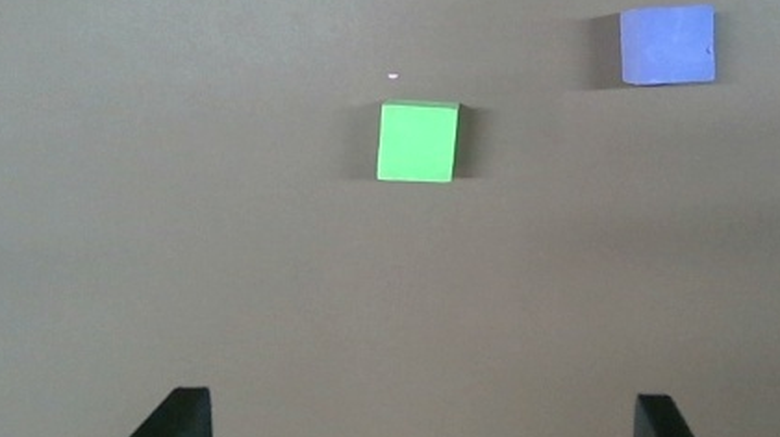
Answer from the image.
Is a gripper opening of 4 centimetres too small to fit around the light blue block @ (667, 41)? yes
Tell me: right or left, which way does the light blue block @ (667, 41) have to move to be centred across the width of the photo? left
